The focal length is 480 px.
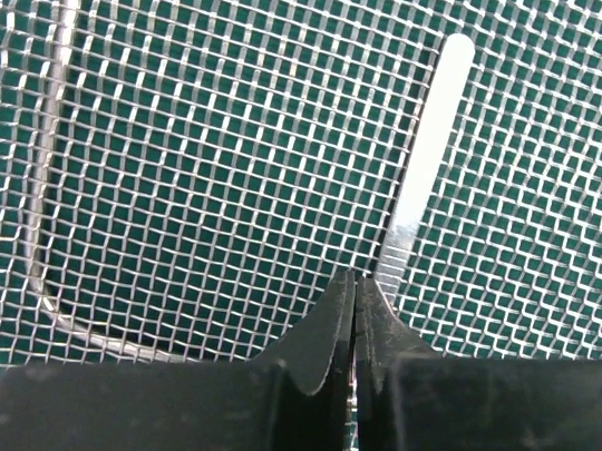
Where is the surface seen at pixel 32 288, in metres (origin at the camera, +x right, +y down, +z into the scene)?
(-0.088, 0.021, 0.170)

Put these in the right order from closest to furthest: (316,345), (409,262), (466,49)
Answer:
1. (316,345)
2. (466,49)
3. (409,262)

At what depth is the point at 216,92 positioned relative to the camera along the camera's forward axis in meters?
0.15

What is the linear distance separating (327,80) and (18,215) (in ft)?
0.35

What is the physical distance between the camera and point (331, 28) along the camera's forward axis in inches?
5.64

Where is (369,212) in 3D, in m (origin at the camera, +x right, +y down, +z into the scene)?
(0.023, -0.004, 0.158)

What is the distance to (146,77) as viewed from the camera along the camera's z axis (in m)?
0.15

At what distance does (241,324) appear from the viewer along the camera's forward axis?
0.17 meters

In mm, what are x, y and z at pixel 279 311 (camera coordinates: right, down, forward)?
(-7, 30, 171)

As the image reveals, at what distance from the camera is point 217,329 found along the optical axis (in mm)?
174

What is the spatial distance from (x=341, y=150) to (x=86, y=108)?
0.257ft

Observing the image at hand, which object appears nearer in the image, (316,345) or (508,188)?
(316,345)

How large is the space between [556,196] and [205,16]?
0.13 m

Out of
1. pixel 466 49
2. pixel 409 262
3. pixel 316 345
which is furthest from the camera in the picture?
pixel 409 262

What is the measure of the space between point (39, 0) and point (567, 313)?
0.20 metres

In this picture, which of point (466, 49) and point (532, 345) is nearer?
point (466, 49)

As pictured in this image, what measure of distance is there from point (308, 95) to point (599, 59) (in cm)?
9.3

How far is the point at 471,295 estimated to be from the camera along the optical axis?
16.8cm

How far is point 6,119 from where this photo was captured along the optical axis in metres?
0.15

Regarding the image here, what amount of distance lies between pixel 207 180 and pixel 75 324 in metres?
0.07

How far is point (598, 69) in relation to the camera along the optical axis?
0.14m

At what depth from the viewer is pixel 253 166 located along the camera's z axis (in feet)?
0.51
